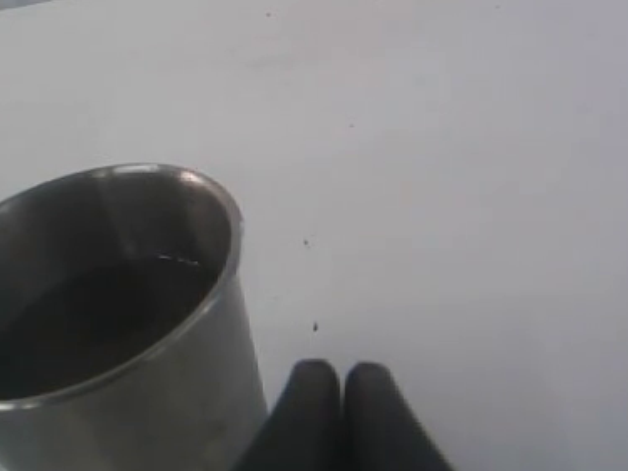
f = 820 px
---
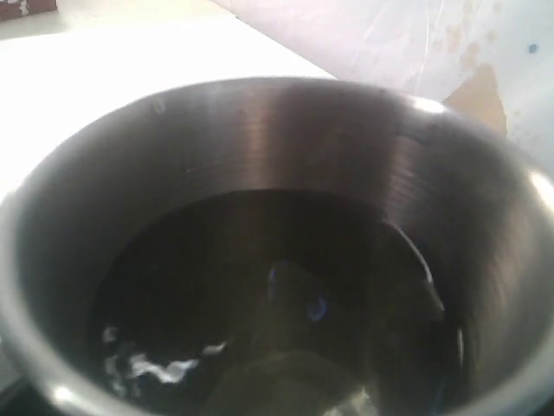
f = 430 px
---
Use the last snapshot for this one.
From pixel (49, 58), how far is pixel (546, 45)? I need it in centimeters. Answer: 76.3 cm
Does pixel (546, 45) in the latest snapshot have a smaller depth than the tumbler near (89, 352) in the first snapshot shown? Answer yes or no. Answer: No
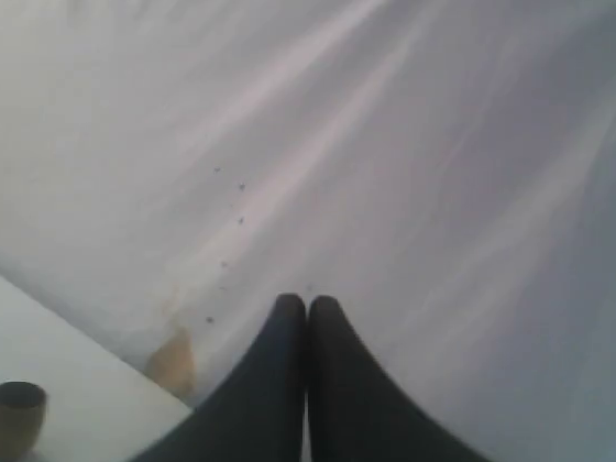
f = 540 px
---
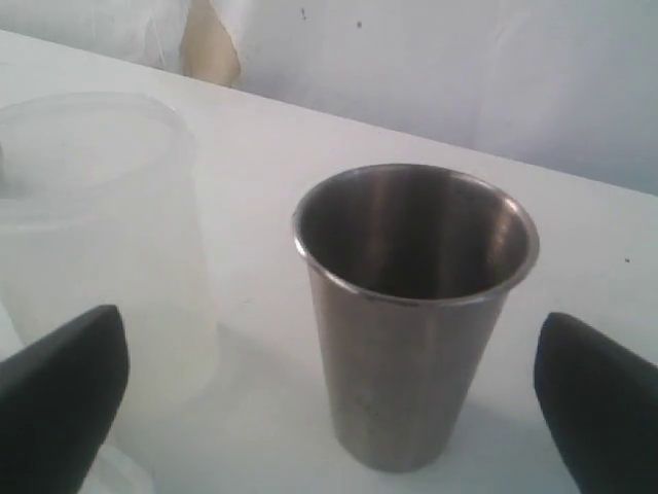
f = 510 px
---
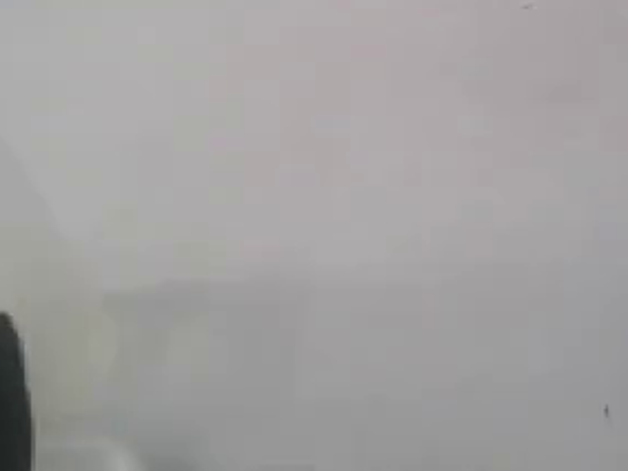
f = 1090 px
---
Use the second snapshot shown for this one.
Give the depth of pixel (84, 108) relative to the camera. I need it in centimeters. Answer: 64.5 cm
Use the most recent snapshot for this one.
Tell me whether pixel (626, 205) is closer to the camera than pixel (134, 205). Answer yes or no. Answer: Yes
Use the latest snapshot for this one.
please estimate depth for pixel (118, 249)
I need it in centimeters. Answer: 55.4 cm
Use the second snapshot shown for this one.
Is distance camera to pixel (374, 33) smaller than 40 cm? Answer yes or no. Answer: No
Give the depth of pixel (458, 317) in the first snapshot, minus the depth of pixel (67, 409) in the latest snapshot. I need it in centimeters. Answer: -12.5 cm
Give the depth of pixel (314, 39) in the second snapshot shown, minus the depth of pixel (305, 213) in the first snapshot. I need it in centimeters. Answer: 41.1 cm
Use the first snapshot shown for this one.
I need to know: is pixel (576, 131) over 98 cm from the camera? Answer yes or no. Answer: No
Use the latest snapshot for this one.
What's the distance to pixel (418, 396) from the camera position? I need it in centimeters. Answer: 44.3 cm
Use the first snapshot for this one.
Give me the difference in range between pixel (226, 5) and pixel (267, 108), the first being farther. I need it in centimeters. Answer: 14.1 cm
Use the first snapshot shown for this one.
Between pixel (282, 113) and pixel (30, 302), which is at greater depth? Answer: Pixel (282, 113)
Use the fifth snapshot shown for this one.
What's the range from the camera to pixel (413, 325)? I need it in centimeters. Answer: 47.0 cm
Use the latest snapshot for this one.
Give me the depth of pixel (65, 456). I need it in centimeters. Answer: 44.8 cm
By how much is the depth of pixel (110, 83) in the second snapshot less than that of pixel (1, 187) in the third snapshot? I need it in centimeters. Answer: 47.7 cm
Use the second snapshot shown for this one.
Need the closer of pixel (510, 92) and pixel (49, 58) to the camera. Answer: Pixel (510, 92)
